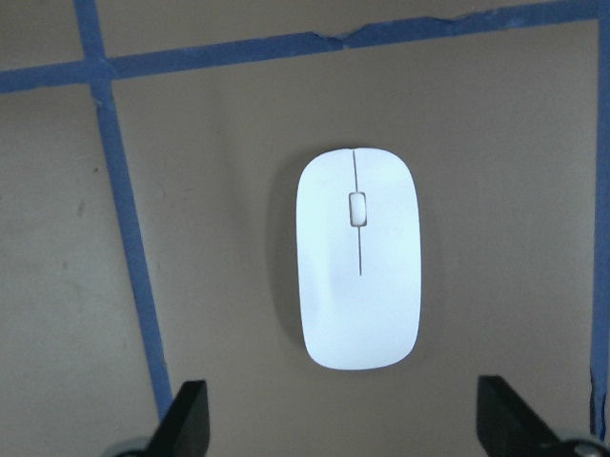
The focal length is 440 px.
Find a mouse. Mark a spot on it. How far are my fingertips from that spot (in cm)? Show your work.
Where the fingertips would meet: at (340, 390), depth ≈ 16.0 cm
Mouse: at (358, 245), depth ≈ 20.2 cm
Ahead = object depth - fingertip depth = 20.2 - 16.0 = 4.2 cm
Right of the fingertips ≈ 1.1 cm
Down from the fingertips ≈ -5.1 cm
Straight-line distance = √(ahead² + right² + down²) = √(4.2² + 1.1² + (-5.1)²) = 6.7 cm
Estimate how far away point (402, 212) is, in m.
0.20
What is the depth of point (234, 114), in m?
0.21
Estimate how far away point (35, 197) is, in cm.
22.0
